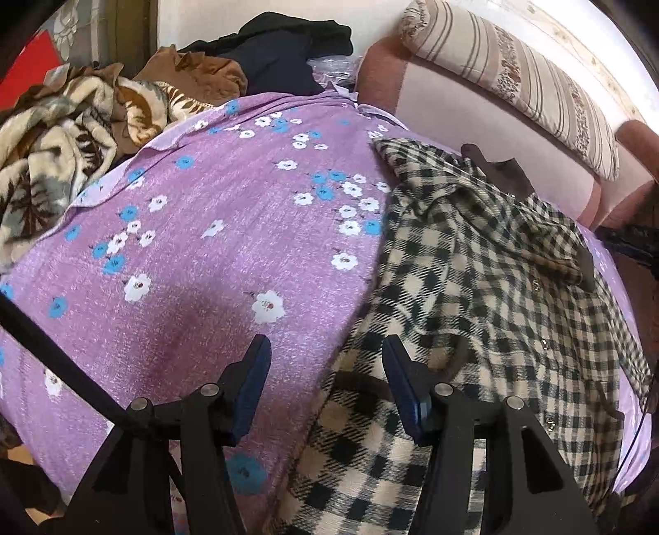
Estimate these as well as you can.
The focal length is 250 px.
Operator: What's the camera's distance to the spot at (126, 201) (mm)? Just the number.
Robot: 200
Operator: Depth reading at the spot at (391, 484) (mm)? Just the number.
Robot: 104
Operator: Out of the spot at (365, 247) and the spot at (298, 350), which is closer in?
Robot: spot at (298, 350)
Operator: The spot at (195, 257) or the spot at (265, 347): which one is nearer the camera?
Robot: spot at (265, 347)
